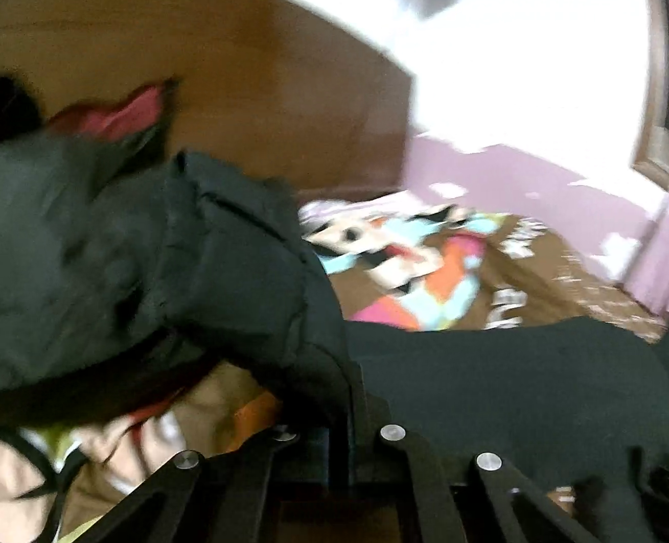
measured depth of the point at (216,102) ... 0.474 meters
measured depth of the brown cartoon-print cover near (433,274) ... 0.542 meters
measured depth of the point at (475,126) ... 1.011 meters
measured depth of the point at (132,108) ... 0.335 meters
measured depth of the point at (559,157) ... 0.853 meters
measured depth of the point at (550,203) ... 0.917 meters
